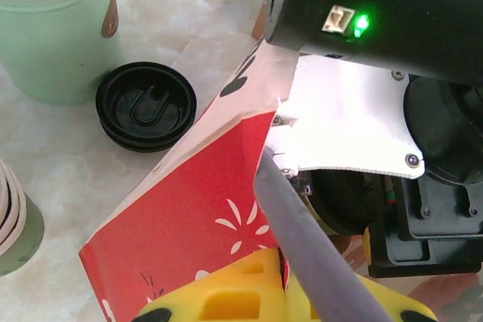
<question>Looking at the black lid, how wide is it?</question>
<answer>8.8 centimetres</answer>
<question>Determine the distance from the mint-green cup at (52, 38) to the black lid at (144, 99).</question>
<answer>10.6 centimetres</answer>
